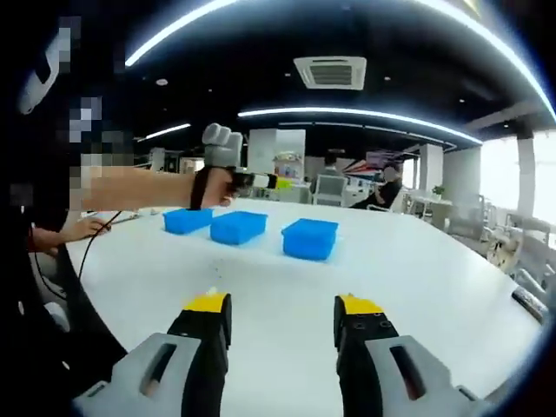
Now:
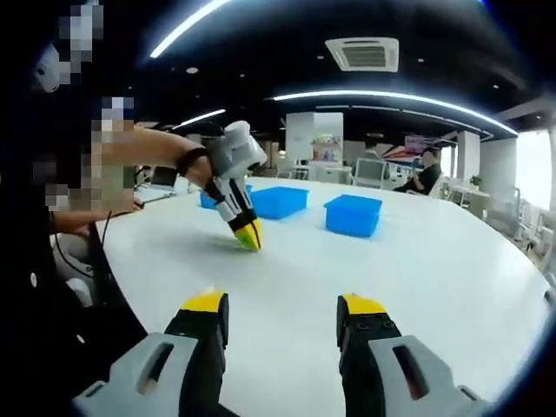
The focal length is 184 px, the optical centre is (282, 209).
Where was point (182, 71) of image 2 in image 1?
[152, 82]
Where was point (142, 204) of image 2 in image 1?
[109, 226]
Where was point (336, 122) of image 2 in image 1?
[298, 139]
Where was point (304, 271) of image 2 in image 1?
[263, 295]
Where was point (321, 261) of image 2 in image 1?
[279, 285]
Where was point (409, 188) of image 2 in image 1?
[370, 202]
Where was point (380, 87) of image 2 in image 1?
[345, 104]
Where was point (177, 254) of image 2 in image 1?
[147, 281]
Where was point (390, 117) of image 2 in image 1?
[352, 133]
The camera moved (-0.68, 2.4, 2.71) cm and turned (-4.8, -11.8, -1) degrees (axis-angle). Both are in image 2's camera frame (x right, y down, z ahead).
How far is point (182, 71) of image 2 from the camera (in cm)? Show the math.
Match in image 1: (152, 82)
Lens distortion: too large to triangulate
Depth by eye: about 220.9 cm
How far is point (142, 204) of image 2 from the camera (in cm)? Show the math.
Match in image 1: (109, 226)
Lens distortion: too large to triangulate
Depth by eye: about 52.3 cm
